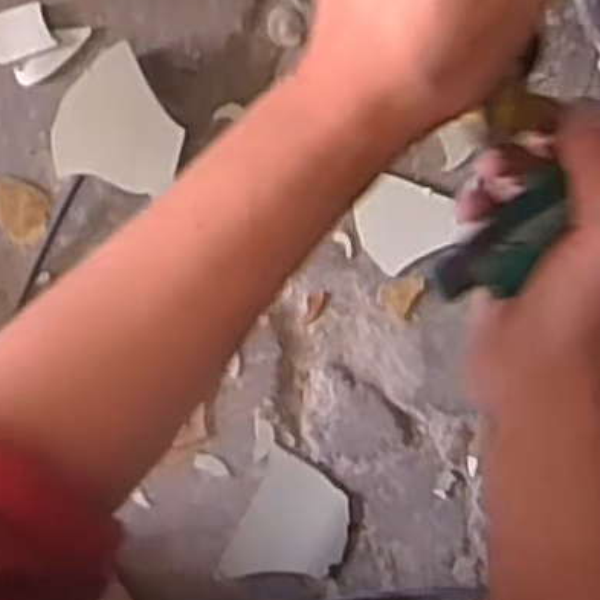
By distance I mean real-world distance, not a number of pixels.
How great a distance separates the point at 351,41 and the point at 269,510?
1.416 ft

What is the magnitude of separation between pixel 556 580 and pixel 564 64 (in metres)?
0.412

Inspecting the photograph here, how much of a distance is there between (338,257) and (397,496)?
6.59 inches

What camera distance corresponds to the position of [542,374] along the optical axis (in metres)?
0.392

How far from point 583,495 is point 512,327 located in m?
0.067

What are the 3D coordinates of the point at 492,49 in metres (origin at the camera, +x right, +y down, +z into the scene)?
(0.060, -0.079, 0.338)

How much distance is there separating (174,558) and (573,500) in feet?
1.277

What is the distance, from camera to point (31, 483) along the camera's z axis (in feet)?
1.094

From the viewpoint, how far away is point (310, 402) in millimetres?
718

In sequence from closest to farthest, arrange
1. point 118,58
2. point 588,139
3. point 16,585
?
point 16,585
point 588,139
point 118,58

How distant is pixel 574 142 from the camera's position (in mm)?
397

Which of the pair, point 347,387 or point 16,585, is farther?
point 347,387

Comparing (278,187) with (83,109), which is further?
(83,109)

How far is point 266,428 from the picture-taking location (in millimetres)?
718

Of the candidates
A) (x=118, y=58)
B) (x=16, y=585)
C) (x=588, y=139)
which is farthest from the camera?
(x=118, y=58)

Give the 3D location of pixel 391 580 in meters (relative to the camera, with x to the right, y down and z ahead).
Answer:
(0.062, 0.191, 0.715)

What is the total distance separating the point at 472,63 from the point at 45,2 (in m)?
0.475

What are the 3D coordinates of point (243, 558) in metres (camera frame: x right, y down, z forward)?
(-0.039, 0.176, 0.713)

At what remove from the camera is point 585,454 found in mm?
392

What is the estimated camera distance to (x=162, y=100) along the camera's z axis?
2.370 feet

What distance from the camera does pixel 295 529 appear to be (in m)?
0.714

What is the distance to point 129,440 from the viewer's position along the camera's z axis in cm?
35.1

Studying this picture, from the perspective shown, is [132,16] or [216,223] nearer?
[216,223]
